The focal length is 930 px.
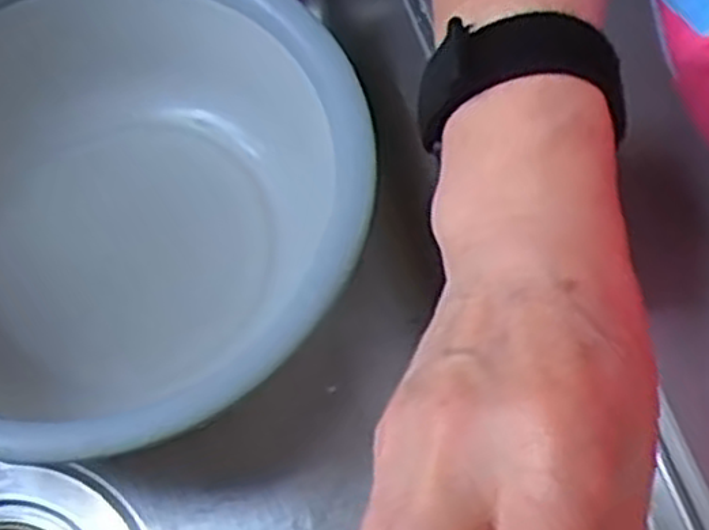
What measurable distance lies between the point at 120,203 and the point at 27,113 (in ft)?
0.28

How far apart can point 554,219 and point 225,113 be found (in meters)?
0.40

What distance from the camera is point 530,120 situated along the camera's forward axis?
0.27m

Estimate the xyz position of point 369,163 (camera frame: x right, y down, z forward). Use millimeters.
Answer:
(8, -55, 506)

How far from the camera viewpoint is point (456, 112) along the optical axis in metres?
0.29

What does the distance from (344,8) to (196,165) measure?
0.16 meters

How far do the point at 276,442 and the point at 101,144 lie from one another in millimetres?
244

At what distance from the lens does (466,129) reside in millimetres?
279

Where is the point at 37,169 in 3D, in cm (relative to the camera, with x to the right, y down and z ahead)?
(-22.0, -6.7, 63.7)

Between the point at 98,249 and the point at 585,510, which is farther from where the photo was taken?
the point at 98,249

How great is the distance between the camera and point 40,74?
0.62 m

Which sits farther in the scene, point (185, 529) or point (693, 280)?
point (185, 529)

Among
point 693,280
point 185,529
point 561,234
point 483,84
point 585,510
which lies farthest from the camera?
point 185,529

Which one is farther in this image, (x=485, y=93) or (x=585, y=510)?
(x=485, y=93)

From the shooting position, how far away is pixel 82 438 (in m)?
0.45

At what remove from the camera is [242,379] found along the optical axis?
1.517 feet

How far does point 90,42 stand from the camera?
617 millimetres

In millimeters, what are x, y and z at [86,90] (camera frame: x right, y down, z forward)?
(-183, -119, 627)

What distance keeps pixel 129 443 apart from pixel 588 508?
12.17 inches

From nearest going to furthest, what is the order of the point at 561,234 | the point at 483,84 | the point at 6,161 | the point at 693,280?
the point at 561,234 < the point at 483,84 < the point at 693,280 < the point at 6,161

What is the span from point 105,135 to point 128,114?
0.077 feet

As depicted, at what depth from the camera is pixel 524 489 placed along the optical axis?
198 mm

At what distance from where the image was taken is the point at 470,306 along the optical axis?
24.3 centimetres
